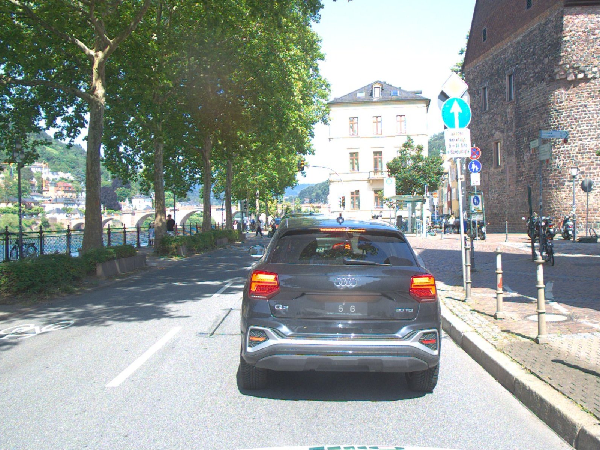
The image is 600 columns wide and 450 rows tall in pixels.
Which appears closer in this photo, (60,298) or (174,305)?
(174,305)

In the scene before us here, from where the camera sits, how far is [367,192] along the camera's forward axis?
6858 cm

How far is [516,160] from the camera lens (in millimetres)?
44615

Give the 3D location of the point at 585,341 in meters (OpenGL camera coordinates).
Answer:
(3.06, -1.18, -6.37)

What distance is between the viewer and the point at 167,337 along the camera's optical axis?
783 centimetres

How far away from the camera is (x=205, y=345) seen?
735 cm

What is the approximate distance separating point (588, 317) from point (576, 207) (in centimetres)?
2591

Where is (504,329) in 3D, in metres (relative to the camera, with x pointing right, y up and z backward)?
(2.48, -1.21, -7.25)

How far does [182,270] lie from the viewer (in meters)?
19.6

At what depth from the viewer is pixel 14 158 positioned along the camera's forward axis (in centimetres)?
2218

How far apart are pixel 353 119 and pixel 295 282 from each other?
65.3 m

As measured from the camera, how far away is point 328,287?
4.73 metres

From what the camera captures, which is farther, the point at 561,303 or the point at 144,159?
the point at 144,159

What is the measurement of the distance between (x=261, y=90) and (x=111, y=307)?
22.6 meters

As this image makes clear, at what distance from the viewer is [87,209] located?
746 inches

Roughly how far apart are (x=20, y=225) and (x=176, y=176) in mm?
24829

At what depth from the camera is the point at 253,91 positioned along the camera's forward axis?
34064 mm

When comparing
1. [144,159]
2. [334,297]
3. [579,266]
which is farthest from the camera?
[144,159]

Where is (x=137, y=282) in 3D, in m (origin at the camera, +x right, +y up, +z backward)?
(-4.32, -1.46, -16.36)

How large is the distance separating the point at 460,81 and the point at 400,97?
5868cm

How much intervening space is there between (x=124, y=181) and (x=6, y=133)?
58.8ft

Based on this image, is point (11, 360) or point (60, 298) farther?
point (60, 298)

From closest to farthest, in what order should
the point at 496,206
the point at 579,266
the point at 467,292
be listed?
the point at 467,292, the point at 579,266, the point at 496,206
